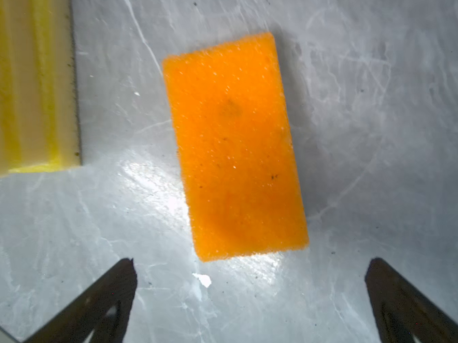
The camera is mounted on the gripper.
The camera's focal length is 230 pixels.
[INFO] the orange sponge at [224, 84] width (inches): 2.6
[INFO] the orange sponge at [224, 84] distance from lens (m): 0.133
